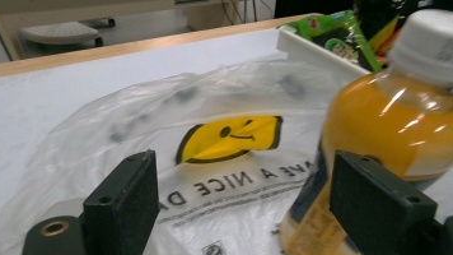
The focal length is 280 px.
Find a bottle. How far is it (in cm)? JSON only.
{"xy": [392, 128], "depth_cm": 12.2}
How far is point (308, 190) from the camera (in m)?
0.175
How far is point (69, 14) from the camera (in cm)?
122.9
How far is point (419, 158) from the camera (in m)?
0.120
